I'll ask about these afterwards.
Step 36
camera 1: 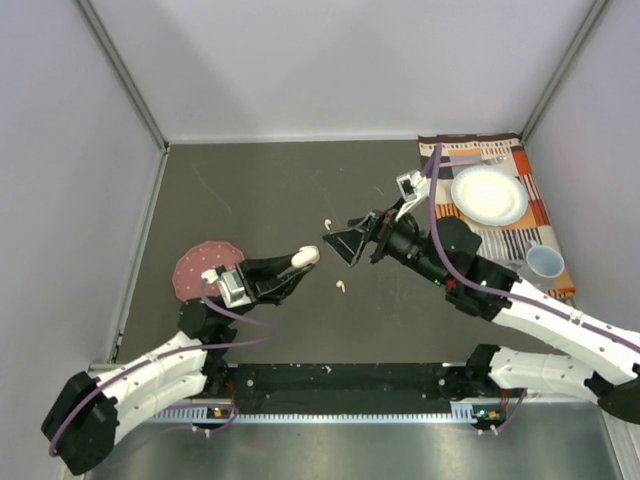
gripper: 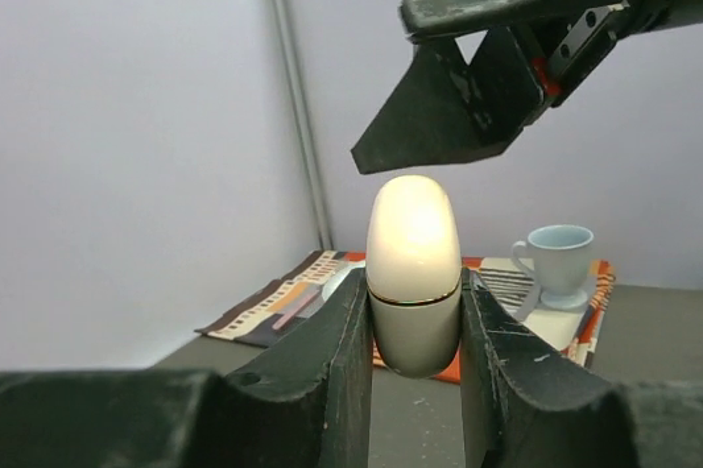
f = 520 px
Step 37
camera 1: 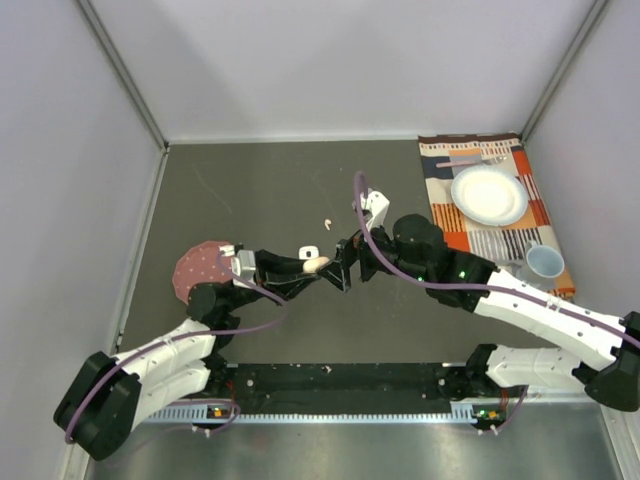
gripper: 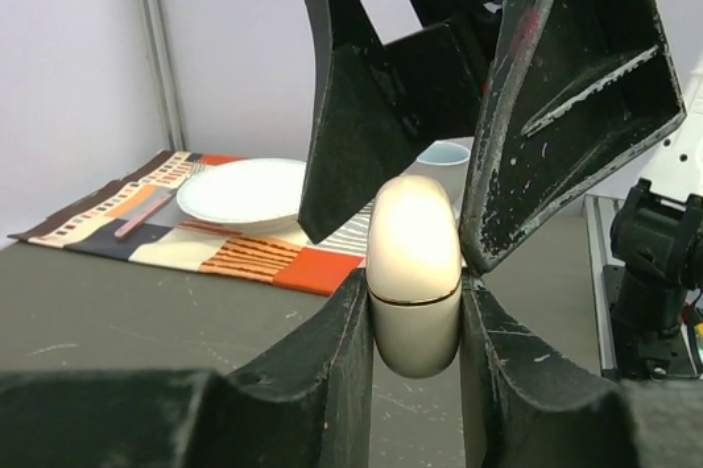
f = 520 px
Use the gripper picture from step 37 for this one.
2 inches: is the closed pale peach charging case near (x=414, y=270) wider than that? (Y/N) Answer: N
